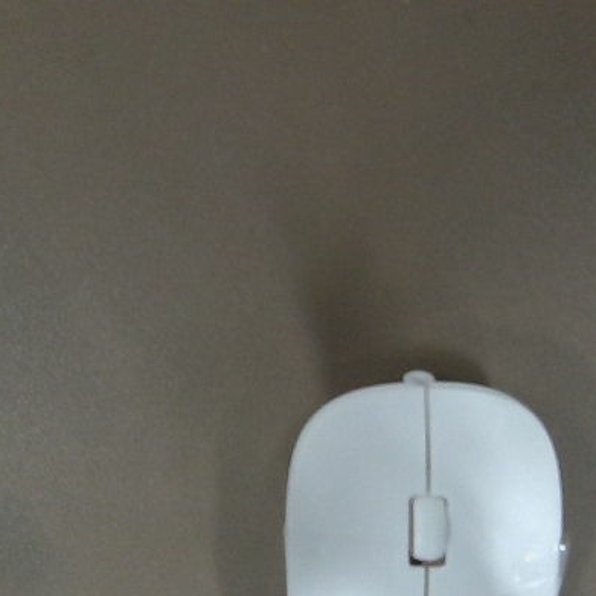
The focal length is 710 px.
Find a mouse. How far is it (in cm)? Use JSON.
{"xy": [422, 529], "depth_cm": 14.2}
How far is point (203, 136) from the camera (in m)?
0.125
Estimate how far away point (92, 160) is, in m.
0.126
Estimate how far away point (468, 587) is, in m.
0.146
